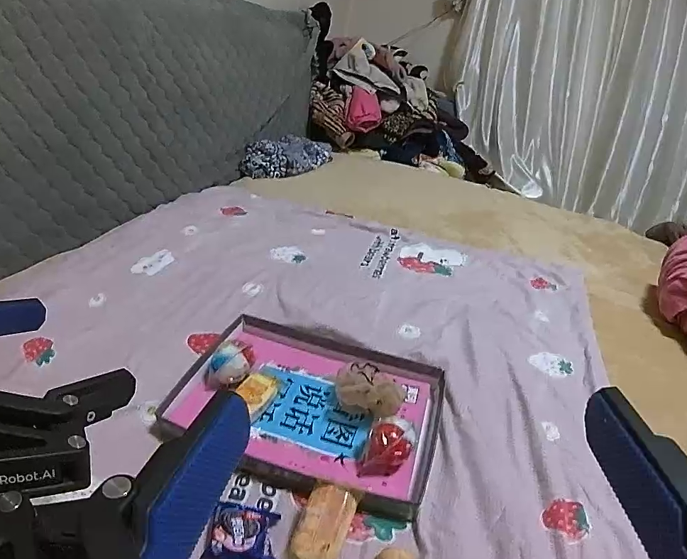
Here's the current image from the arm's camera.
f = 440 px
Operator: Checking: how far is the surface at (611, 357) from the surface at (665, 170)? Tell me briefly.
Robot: Estimated: 2.36 m.
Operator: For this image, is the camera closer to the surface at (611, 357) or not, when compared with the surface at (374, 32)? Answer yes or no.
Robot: yes
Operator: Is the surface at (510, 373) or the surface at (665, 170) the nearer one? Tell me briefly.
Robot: Looks like the surface at (510, 373).
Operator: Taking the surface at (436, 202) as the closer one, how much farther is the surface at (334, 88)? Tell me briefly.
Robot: The gap is 0.59 m.
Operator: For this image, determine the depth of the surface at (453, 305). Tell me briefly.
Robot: Close to 0.75 m.
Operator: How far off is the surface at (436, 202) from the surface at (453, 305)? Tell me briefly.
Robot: Roughly 0.69 m.
